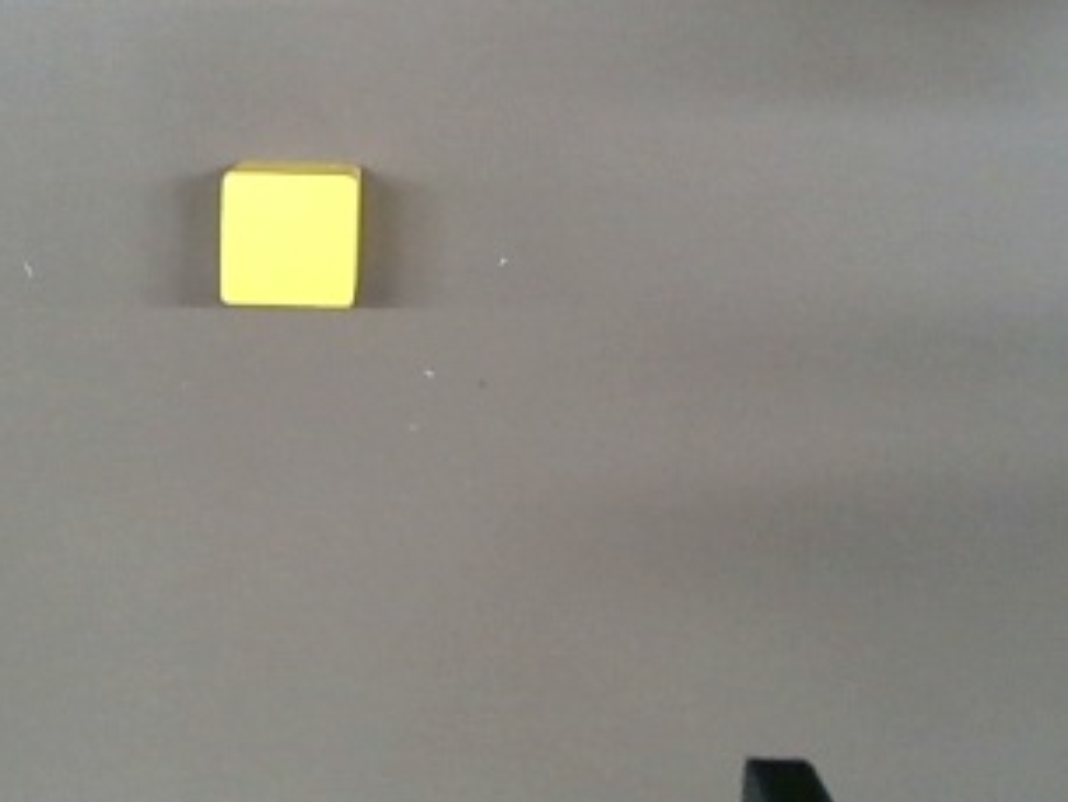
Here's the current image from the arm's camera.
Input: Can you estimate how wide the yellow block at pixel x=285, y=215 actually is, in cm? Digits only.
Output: 5.0
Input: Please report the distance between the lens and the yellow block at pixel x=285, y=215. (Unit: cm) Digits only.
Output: 50.1
